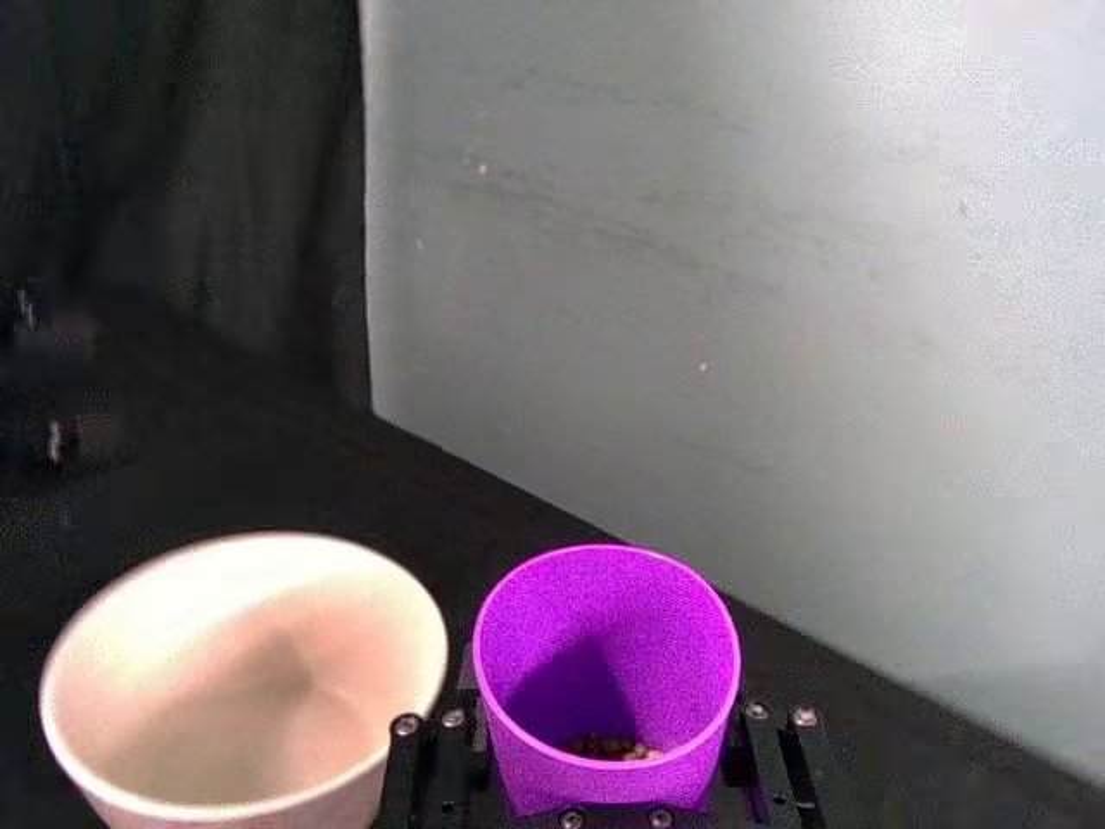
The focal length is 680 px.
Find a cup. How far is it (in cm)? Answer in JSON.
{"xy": [228, 686], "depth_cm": 29.4}
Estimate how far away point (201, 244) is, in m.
0.82
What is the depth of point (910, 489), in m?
0.65
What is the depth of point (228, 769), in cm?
26.9
